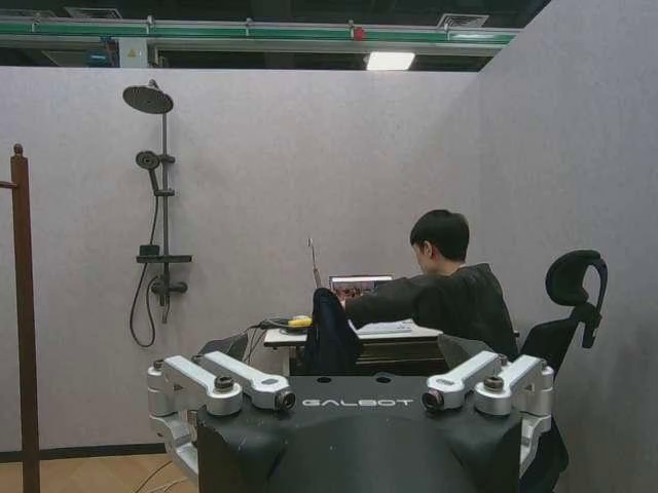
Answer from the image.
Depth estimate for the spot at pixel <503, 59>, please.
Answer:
1.78 metres
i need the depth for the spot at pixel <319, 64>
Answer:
3.69 metres
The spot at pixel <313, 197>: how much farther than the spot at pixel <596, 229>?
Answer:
0.66 metres
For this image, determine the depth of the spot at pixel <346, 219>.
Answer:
1.93 metres
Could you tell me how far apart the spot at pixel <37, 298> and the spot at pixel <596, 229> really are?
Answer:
2.54 metres
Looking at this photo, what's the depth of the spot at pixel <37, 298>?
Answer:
1.81 metres
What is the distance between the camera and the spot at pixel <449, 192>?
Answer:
1.97 metres
